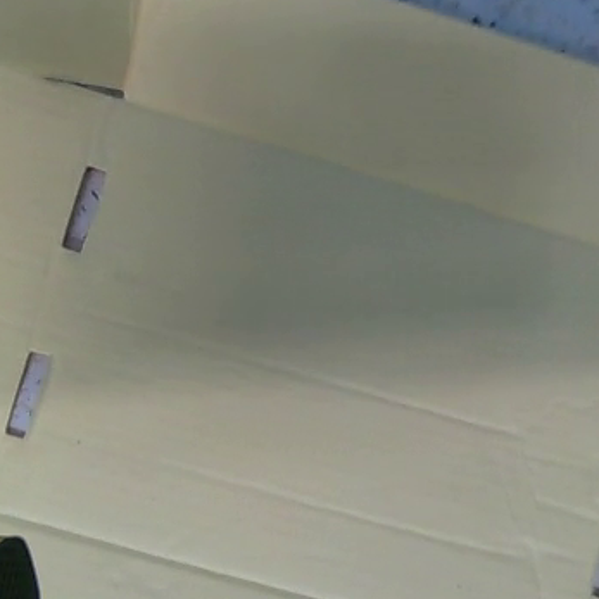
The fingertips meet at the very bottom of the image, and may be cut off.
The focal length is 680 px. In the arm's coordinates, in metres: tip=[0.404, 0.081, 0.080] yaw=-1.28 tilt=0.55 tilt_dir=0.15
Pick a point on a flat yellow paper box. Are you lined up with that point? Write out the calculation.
Flat yellow paper box: pixel (351, 328)
Going straight down, the gripper lands at: (336, 490)
Offset right in the image ≈ 0.004 m
Offset up in the image ≈ 0.038 m
Image right, in the arm's axes = (cos(yaw), sin(yaw)) = (cos(-1.28), sin(-1.28)) = (0.287, -0.958)
Image up, in the arm's axes = (-sin(yaw), cos(yaw)) = (0.958, 0.287)
Move = offset right × image right + offset up × image up = 0.004 × (0.287, -0.958) + 0.038 × (0.958, 0.287) = (0.038, 0.007) m
Goal = tip + move = (0.404, 0.081) + (0.038, 0.007) = (0.442, 0.088) m
Length of the move = √(0.038² + 0.007²) = 0.039 m
Lined up (within 0.02 m)? 0.039 ≥ 0.02, so no
